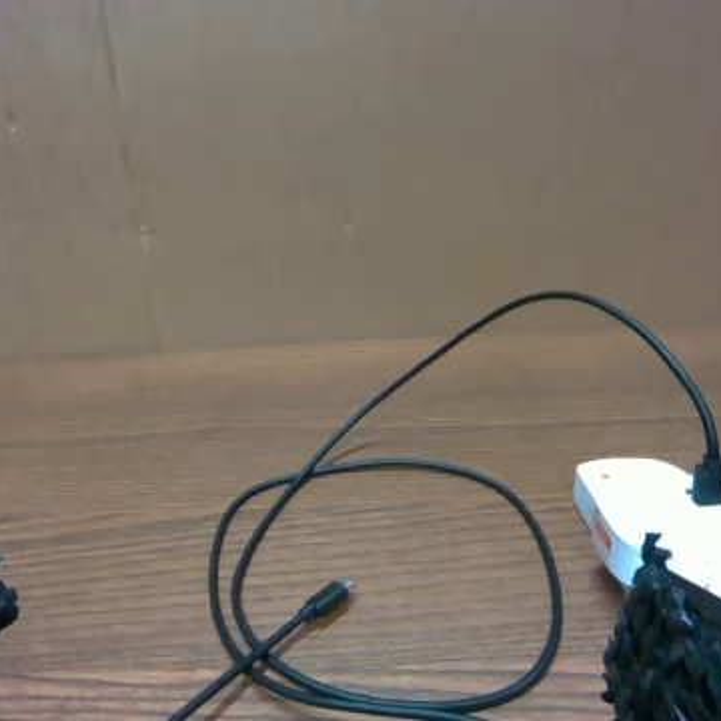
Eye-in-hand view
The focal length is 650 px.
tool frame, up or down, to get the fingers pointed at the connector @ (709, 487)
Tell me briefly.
You'd move down.
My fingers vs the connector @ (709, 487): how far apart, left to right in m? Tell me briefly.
It comes to 0.176 m right.
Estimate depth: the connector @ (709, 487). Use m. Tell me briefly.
Depth: 0.285 m.
